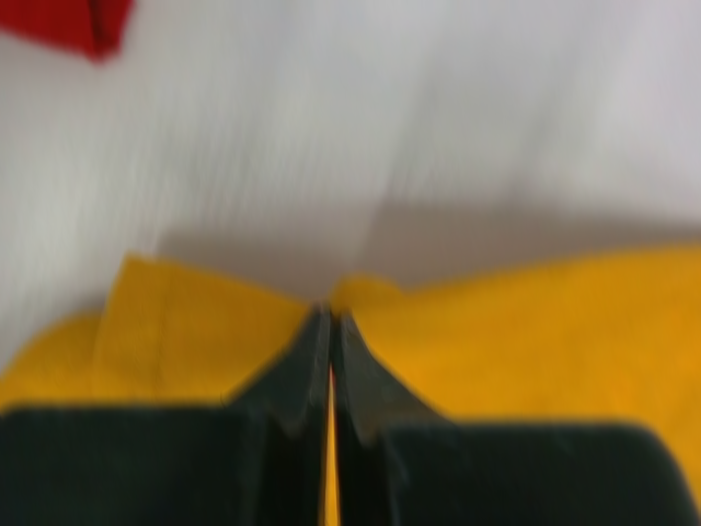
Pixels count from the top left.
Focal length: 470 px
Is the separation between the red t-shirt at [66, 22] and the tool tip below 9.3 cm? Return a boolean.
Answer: false
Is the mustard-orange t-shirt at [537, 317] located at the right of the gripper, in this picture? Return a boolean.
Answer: true
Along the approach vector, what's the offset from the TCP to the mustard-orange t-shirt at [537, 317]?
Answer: 3.9 cm
